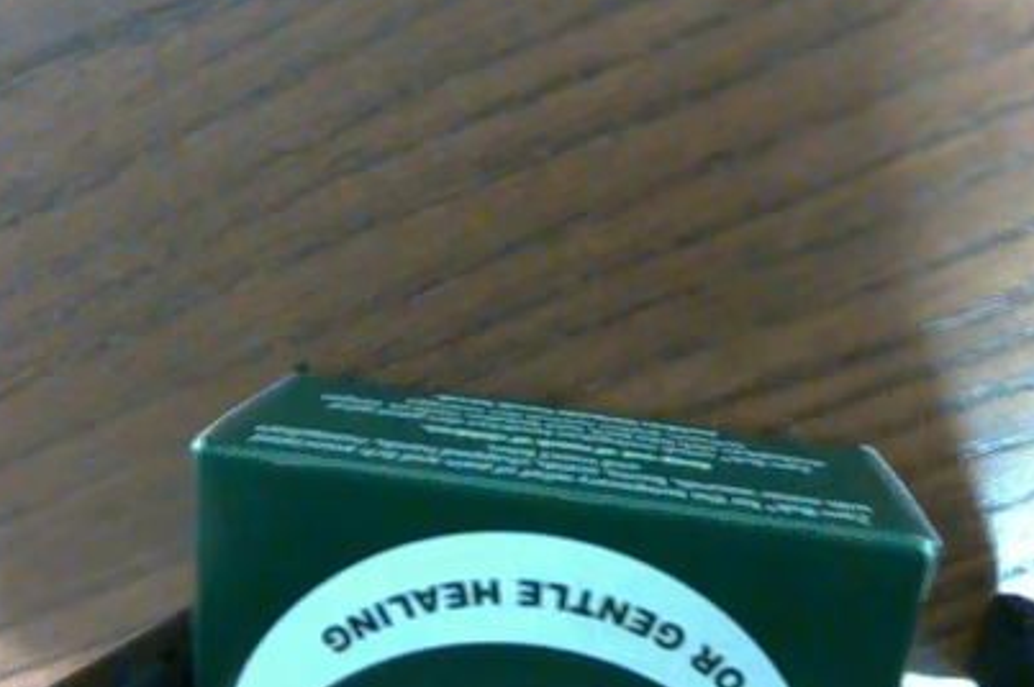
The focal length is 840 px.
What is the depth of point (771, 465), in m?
0.08
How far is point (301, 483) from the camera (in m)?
0.07
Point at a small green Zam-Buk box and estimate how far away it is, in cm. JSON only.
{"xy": [550, 606], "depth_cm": 7.0}
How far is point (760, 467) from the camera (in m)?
0.08
